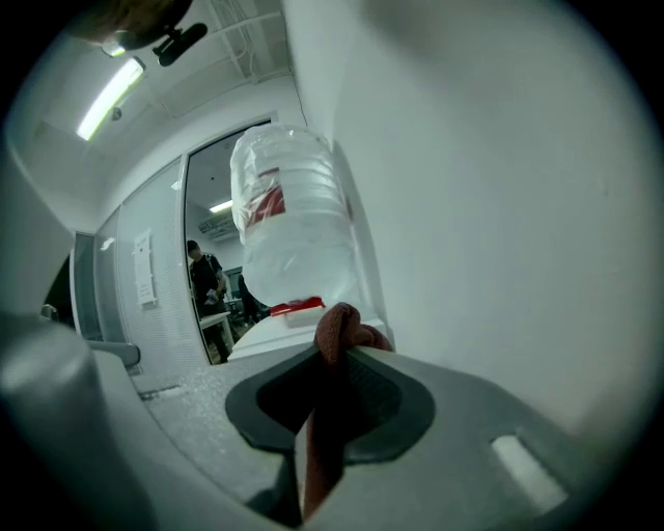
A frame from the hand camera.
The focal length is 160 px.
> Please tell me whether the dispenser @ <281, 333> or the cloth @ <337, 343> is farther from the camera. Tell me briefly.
Probably the dispenser.
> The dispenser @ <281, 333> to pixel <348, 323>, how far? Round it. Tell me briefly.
I get 0.22 meters.
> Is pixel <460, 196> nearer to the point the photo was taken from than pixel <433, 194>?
yes
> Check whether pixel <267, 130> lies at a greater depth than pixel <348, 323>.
yes
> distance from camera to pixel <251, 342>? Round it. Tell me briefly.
Roughly 0.26 meters.
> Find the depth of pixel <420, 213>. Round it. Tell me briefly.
I'd estimate 0.12 meters.
